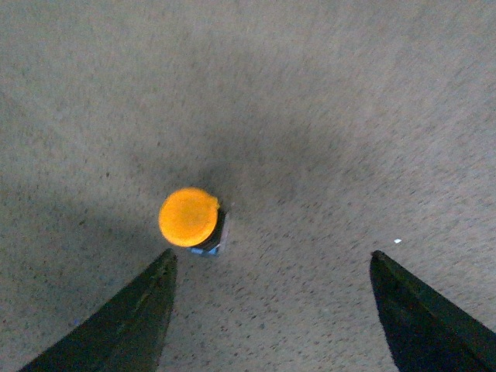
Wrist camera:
Fingertips: closer than 5 inches to the yellow button?
yes

